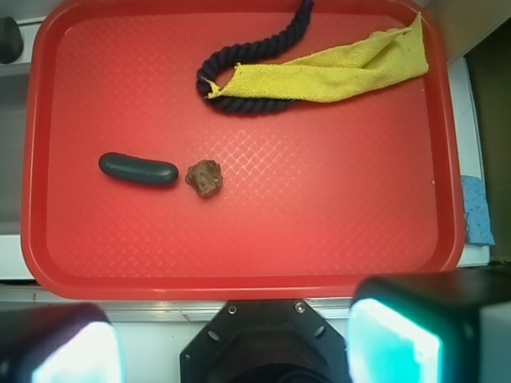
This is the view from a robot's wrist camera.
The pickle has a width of 0.9in.
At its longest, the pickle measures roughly 2.8in.
